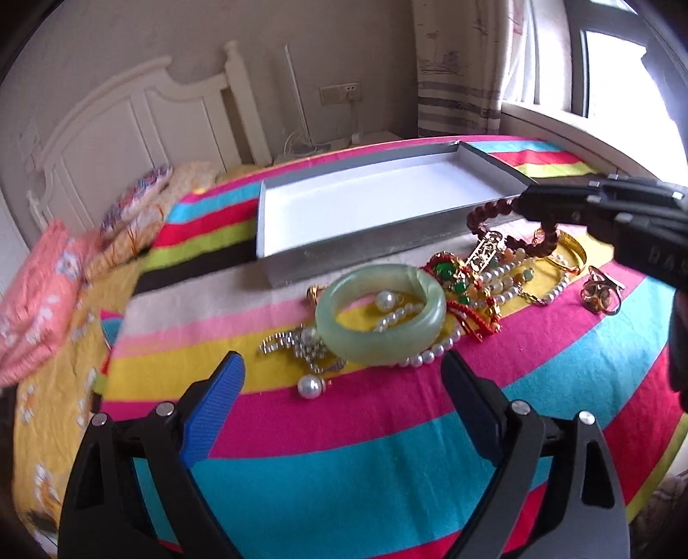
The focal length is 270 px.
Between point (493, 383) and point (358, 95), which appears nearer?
point (493, 383)

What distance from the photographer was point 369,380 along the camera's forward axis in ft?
0.470

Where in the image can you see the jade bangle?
[381, 315]

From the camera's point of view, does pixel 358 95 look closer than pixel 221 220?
No

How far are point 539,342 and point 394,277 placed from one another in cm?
10.9

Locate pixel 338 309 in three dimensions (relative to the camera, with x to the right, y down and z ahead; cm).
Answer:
(-0.3, 1.7, 16.9)

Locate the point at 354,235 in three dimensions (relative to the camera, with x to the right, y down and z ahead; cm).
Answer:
(0.8, -3.4, 19.0)

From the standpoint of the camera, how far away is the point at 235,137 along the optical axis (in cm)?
89.9

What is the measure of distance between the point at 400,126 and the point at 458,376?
1.201m

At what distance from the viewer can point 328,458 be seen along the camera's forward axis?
11.5 cm

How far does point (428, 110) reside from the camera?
28.62 inches

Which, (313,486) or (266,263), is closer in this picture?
(313,486)

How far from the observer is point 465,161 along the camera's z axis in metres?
0.319

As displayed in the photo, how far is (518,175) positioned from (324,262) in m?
0.244

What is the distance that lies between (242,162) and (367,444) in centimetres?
113.0

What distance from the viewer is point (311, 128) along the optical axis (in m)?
0.963

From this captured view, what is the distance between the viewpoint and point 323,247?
191mm

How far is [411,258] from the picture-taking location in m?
0.207
